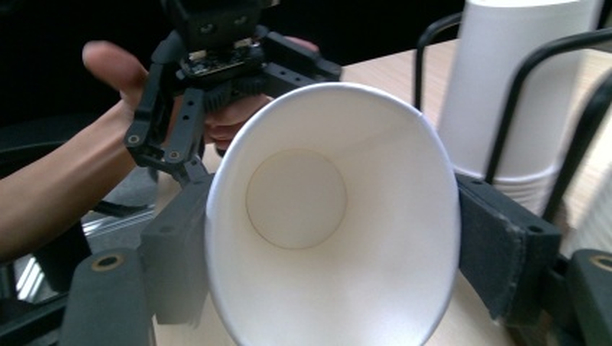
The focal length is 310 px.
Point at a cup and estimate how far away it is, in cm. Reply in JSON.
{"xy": [332, 216], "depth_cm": 13.9}
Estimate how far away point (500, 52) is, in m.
0.149
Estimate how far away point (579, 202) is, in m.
0.228
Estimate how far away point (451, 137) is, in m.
0.191
